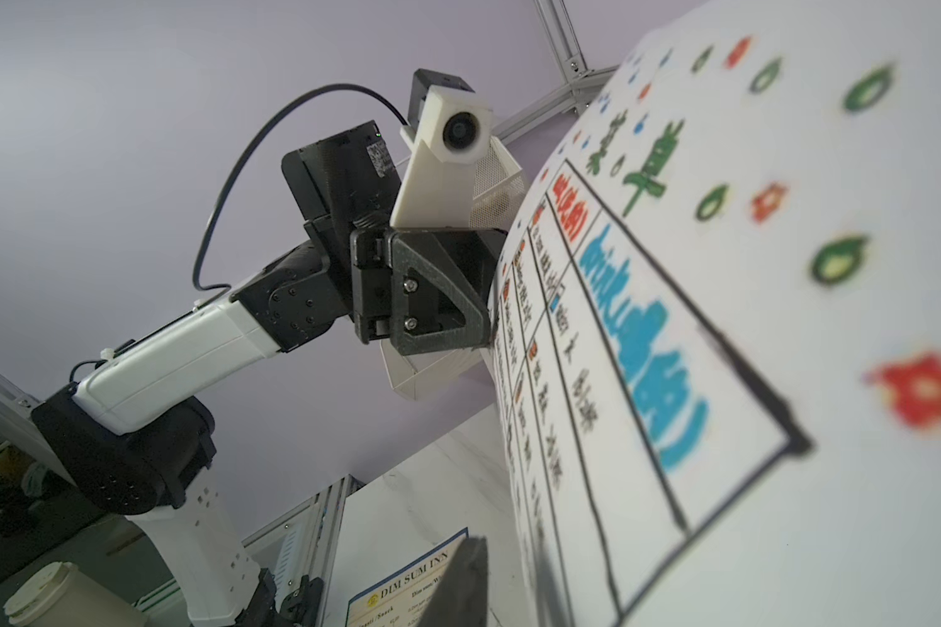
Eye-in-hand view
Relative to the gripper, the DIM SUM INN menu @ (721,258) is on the right.
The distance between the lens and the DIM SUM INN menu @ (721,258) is 5cm.
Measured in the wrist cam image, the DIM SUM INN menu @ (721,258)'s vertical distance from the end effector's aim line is 7cm up.
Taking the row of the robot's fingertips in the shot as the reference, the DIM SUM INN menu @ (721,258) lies above it.
